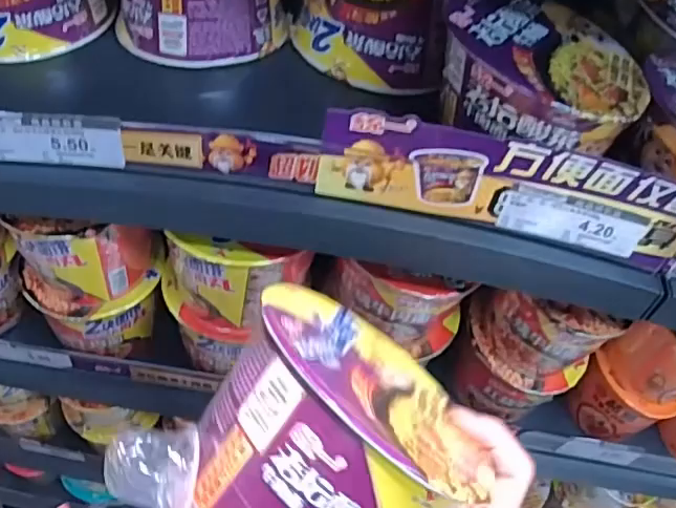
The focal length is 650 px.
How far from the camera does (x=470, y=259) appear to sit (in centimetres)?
47.0

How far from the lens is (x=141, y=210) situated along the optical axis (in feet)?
1.425

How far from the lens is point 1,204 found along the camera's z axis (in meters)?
0.432

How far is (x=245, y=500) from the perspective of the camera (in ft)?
0.830

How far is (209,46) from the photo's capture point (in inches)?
18.12

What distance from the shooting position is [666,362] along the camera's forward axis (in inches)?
21.09

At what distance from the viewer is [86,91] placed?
510 mm

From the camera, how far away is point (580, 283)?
51.5 cm

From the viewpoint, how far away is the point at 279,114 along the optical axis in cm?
51.1
